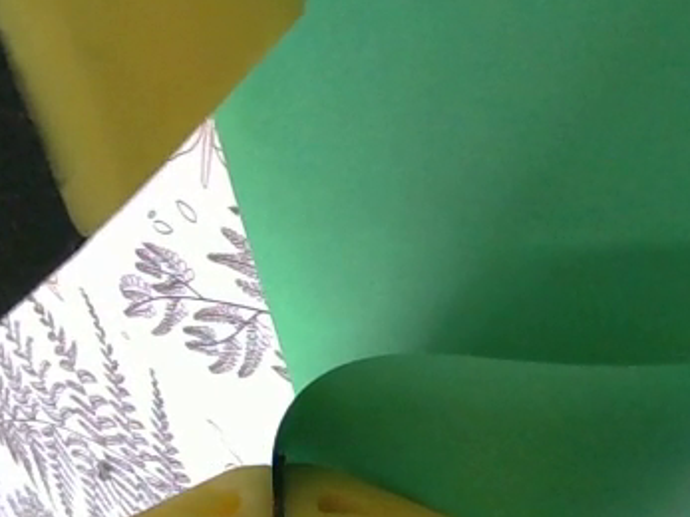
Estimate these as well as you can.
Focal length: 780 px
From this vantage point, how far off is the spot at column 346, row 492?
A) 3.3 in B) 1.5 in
A)
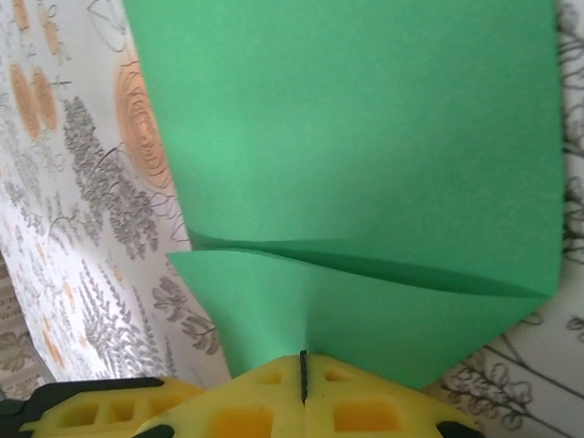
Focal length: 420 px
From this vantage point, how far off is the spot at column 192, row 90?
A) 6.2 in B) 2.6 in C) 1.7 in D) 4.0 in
D)
